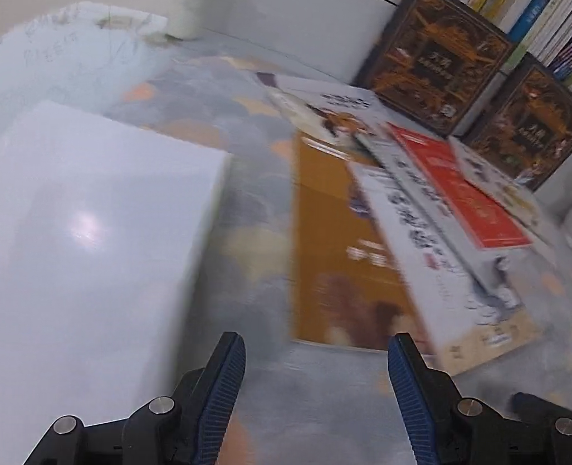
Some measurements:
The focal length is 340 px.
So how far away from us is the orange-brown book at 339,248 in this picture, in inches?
about 10.3 inches

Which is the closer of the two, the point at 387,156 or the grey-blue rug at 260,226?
the grey-blue rug at 260,226

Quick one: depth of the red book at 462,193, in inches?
about 15.9 inches

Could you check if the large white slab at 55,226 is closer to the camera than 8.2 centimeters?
no

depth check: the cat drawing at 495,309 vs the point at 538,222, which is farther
the point at 538,222

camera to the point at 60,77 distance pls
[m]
about 0.306 meters

